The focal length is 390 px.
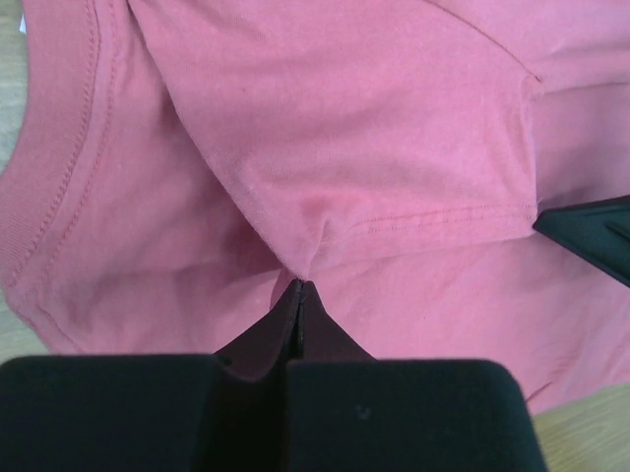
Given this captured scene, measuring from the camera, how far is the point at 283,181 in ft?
0.587

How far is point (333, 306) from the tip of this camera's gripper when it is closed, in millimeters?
66

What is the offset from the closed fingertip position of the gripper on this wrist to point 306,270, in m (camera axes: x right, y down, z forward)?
(0.001, -0.004, 0.039)

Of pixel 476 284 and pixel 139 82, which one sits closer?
pixel 139 82

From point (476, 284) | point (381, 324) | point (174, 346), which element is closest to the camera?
point (174, 346)

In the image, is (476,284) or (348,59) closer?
(348,59)

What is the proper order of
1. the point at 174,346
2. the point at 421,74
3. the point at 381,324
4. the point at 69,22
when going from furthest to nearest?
the point at 381,324, the point at 421,74, the point at 174,346, the point at 69,22

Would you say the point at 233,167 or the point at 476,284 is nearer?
the point at 233,167

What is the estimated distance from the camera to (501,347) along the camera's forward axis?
0.927 feet

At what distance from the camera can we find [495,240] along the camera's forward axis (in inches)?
9.38

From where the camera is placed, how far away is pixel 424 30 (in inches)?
7.88

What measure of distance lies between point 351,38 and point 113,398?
0.630 ft

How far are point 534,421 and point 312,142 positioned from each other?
31.0 cm

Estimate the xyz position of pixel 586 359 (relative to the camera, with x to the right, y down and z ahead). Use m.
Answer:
(0.239, 0.106, 0.338)

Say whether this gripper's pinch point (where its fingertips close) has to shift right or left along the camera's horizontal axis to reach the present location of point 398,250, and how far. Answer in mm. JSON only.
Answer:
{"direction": "right", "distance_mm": 51}

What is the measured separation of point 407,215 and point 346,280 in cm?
4.9

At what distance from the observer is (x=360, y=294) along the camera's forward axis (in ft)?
0.713

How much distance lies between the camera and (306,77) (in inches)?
7.06

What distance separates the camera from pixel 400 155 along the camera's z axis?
200 mm

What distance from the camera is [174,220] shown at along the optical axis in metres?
0.169

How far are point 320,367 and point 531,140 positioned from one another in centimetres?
25.7

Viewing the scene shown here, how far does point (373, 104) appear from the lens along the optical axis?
195mm

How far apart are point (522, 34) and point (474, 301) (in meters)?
0.168

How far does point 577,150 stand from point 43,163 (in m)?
0.317

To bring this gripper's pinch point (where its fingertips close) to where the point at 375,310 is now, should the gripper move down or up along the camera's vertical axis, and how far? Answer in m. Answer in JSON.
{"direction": "down", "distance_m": 0.022}

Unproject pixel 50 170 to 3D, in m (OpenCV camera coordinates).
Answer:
(-0.102, -0.027, 0.146)

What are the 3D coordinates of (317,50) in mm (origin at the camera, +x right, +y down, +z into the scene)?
(0, -89, 179)
